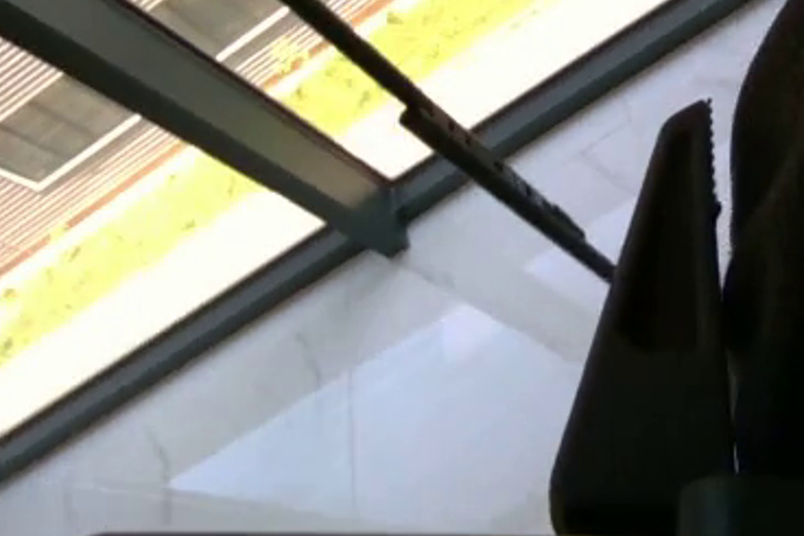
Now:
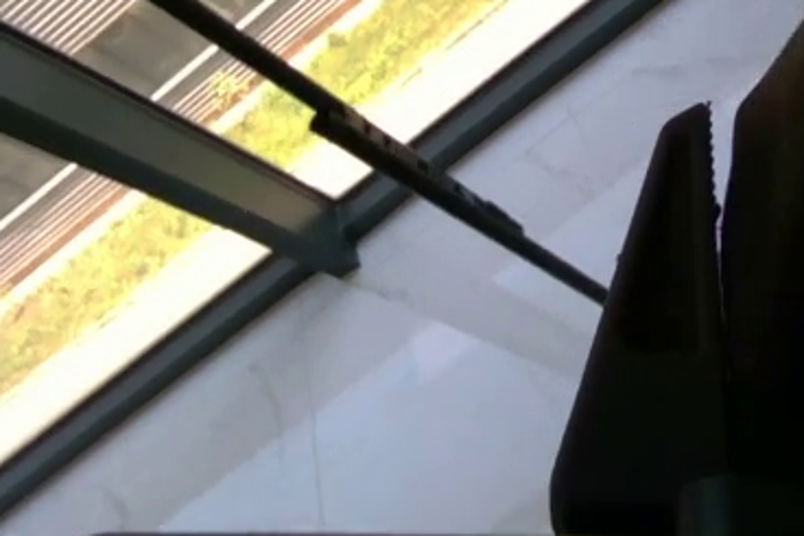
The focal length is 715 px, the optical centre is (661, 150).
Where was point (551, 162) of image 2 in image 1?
[602, 161]
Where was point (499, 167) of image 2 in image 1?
[554, 164]
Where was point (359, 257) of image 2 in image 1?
[409, 238]
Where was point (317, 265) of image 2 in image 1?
[368, 243]
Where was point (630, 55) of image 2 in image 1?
[690, 60]
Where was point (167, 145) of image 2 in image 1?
[229, 106]
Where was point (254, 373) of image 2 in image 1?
[294, 339]
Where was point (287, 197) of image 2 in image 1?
[344, 173]
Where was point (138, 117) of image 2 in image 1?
[204, 76]
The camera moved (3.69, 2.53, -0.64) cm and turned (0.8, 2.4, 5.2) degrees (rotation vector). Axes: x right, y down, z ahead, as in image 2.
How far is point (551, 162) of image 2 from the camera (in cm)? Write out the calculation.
In image 1: (602, 161)
Lens distortion: small
With the camera's turn undone = (602, 161) rotated by (-0.8, -2.4, -5.2) degrees = (573, 178)
Parallax in x = 573 - 551 = 22 px
Pixels from centre = 573 - 661 = -88 px
Depth = (focal length * move right - pixels from centre * move ahead) / parallax = (715 * 3.69 - (-88) * (-0.64)) / 22 = (2638.35 - 56.32) / 22 = 2582.03 / 22 = 117.4 cm
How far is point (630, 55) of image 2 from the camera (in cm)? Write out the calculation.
In image 1: (690, 60)
Lens distortion: small
With the camera's turn undone = (690, 60) rotated by (-0.8, -2.4, -5.2) degrees = (652, 69)
Parallax in x = 652 - 630 = 22 px
Pixels from centre = 652 - 661 = -9 px
Depth = (focal length * move right - pixels from centre * move ahead) / parallax = (715 * 3.69 - (-9) * (-0.64)) / 22 = (2638.35 - 5.76) / 22 = 2632.59 / 22 = 119.7 cm
